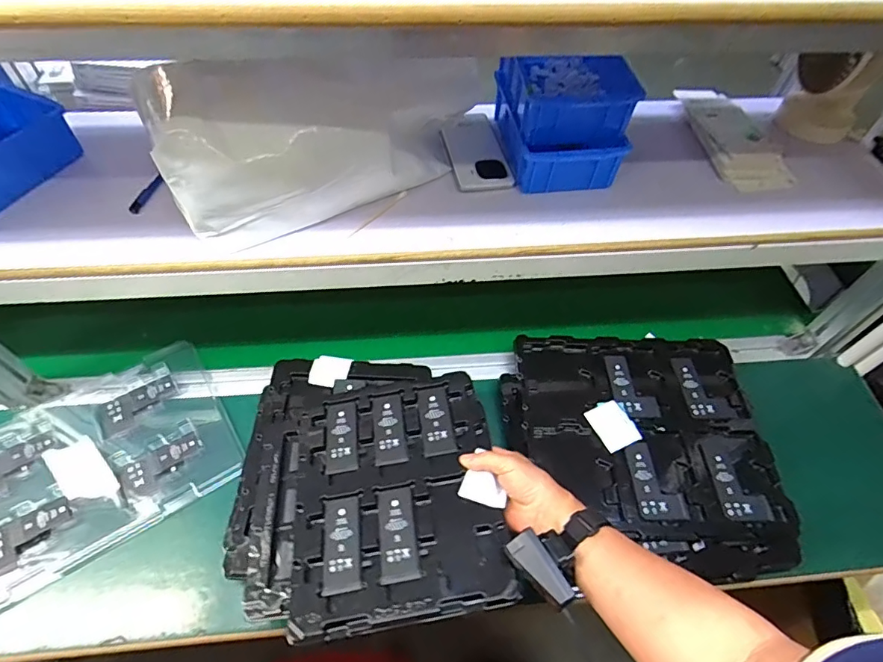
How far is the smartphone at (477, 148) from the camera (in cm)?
65.4
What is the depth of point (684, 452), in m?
0.639
